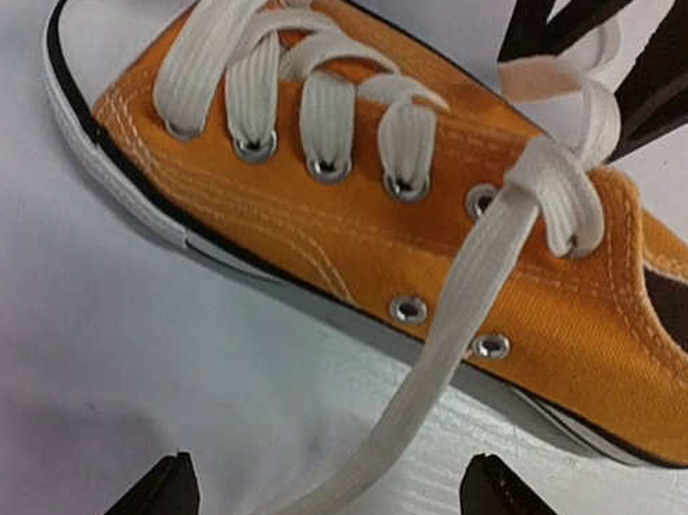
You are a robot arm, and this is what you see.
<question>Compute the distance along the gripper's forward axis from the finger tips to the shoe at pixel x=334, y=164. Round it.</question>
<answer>The fingertips would come level with the shoe at pixel x=334, y=164 after a forward move of 3cm.</answer>
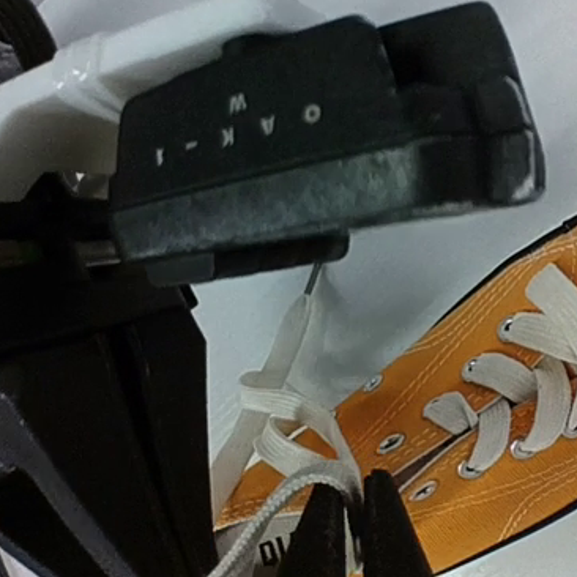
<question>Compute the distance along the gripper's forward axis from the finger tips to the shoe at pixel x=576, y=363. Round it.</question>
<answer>The fingertips would come level with the shoe at pixel x=576, y=363 after a forward move of 5cm.</answer>
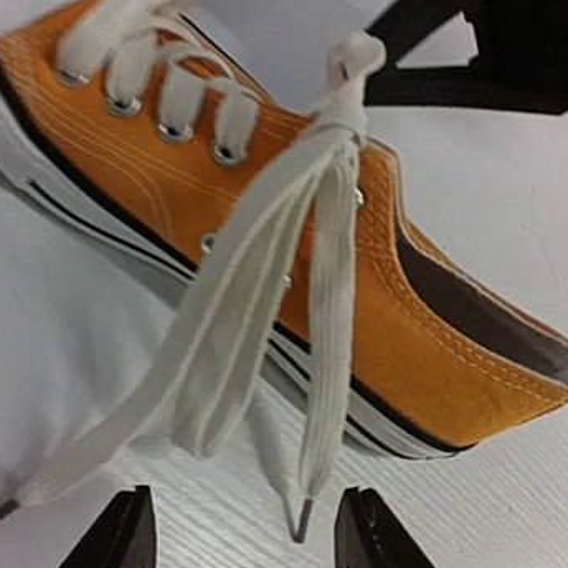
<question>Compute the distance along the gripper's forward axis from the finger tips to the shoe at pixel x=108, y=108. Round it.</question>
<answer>The fingertips would come level with the shoe at pixel x=108, y=108 after a forward move of 9cm.</answer>
